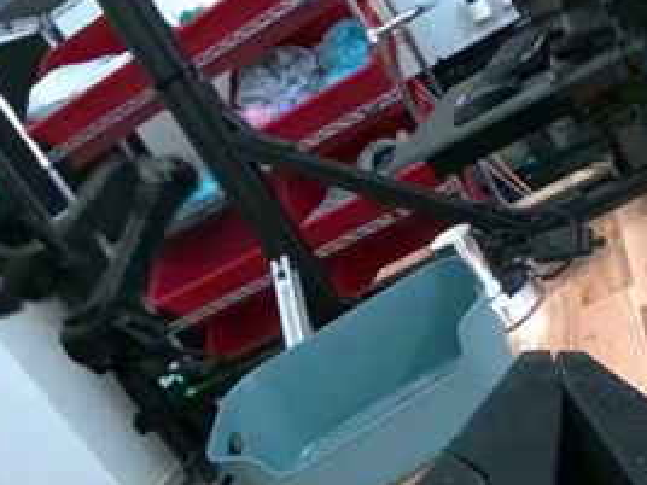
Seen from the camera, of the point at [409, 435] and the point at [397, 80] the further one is the point at [397, 80].
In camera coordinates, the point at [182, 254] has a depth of 2.91 meters.
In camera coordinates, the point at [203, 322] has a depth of 2.90 meters.
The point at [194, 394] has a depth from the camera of 0.94 meters.
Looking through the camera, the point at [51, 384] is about 2.77 meters away.
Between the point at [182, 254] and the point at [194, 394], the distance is 2.00 meters.
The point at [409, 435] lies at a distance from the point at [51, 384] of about 2.47 meters.
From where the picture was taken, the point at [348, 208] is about 2.54 meters away.
